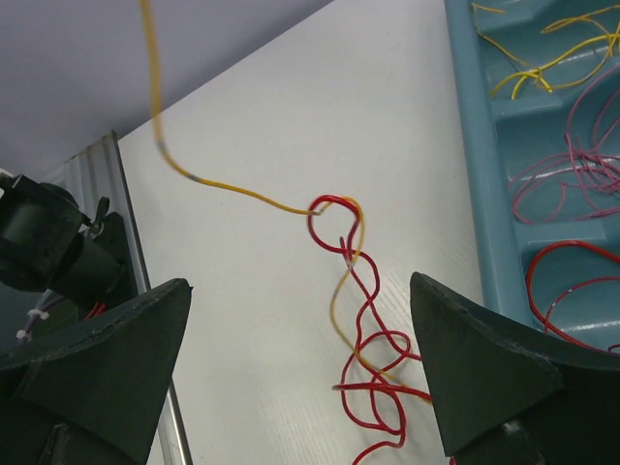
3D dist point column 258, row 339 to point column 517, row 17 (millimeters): 381
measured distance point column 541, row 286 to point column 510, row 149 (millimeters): 121
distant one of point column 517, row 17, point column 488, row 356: point column 517, row 17
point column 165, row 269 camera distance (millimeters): 418
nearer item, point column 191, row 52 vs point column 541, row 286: point column 541, row 286
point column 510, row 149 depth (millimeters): 315
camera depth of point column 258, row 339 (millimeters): 337
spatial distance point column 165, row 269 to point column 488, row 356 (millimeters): 390
